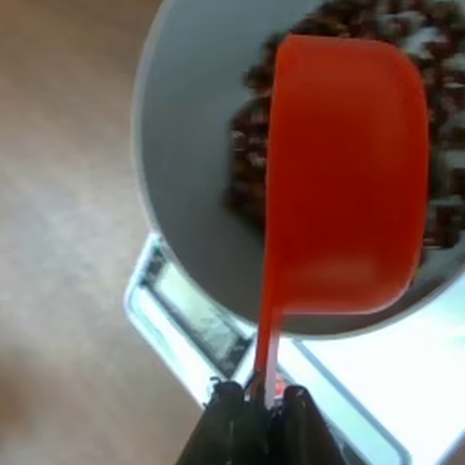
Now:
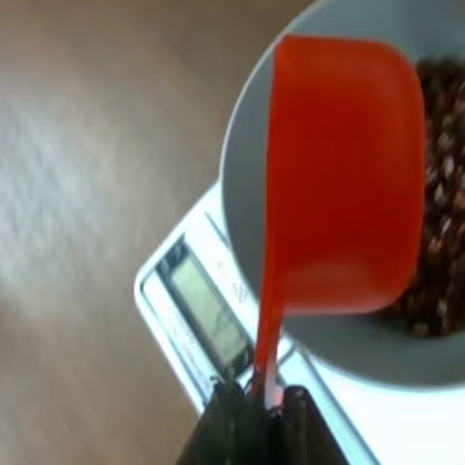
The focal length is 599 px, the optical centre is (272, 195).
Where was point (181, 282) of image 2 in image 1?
[165, 287]
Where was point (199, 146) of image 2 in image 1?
hidden
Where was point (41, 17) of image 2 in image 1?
[3, 71]
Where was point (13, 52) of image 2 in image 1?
out of view
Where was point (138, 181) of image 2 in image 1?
[115, 202]
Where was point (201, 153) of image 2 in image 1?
hidden
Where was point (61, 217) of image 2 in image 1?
[57, 256]
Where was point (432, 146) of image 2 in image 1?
hidden
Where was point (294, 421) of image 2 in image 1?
on the gripper
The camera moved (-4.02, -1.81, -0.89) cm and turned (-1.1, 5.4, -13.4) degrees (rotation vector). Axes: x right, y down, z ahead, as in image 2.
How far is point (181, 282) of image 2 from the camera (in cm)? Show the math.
Same point in image 1: (165, 287)
Lens distortion: small
Corrected for the turn = (165, 287) rotated by (1.1, -5.4, 13.4) degrees = (89, 243)
Shift in x = 89 − 181 = -92 px
Pixels from centre = 89 − 272 = -183 px
Depth = (focal length × move right − pixels from centre × move ahead) / shift = (599 × (-4.02) − (-183) × (-0.89)) / (-92) = (-2407.98 − 162.87) / (-92) = -2570.85 / (-92) = 27.9 cm
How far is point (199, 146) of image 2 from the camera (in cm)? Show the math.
Same point in image 1: hidden, so can't triangulate
Depth ≈ 30.7 cm
